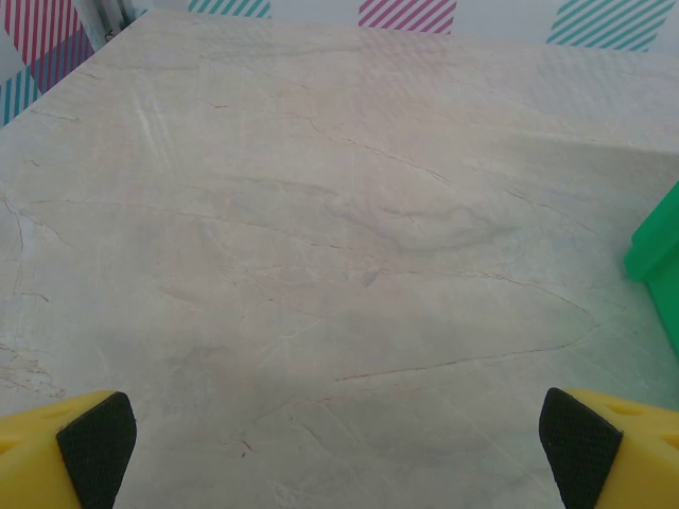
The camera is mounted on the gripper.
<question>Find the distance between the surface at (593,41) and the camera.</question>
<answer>14.1 in</answer>
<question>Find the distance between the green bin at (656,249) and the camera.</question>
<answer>7.2 in</answer>
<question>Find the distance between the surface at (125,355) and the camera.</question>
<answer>6.7 in</answer>
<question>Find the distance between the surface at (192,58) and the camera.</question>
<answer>13.3 in</answer>
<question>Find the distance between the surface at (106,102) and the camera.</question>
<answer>11.6 in</answer>
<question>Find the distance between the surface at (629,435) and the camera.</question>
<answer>2.7 in</answer>
